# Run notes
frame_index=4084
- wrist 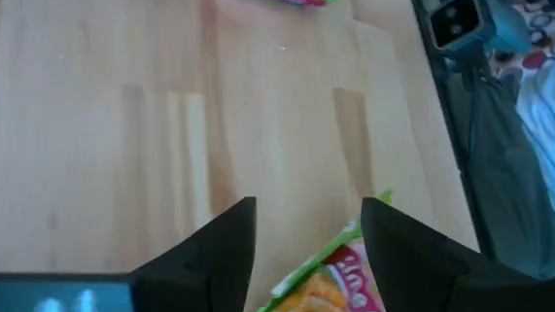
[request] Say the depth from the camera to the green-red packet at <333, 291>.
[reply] The green-red packet at <333, 291> sits about 13.9 cm away.
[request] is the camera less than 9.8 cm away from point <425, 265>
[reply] Yes.
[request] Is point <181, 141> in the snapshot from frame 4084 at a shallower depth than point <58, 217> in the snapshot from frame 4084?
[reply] No.
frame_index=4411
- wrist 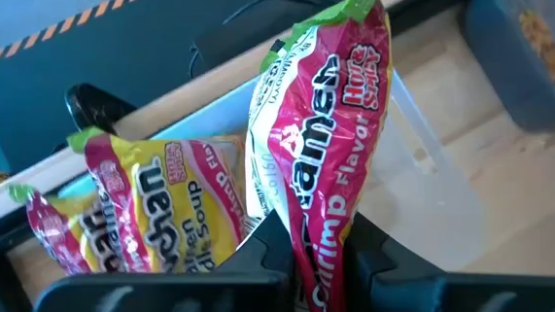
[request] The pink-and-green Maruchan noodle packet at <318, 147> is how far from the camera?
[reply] 7.0 cm from the camera.
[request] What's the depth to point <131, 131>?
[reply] It's roughly 23.4 cm from the lens.
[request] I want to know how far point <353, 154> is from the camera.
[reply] Estimated at 6.9 cm.
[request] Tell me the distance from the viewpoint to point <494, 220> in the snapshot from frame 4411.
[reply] It's 24.2 cm away.
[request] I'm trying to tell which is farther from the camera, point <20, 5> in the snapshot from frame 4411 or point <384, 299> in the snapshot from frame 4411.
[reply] I'd go with point <20, 5> in the snapshot from frame 4411.
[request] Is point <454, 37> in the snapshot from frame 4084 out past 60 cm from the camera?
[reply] No.
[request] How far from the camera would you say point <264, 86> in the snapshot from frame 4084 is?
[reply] 19.5 cm or so.
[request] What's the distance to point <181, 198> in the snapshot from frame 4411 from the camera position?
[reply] Roughly 15.3 cm from the viewpoint.
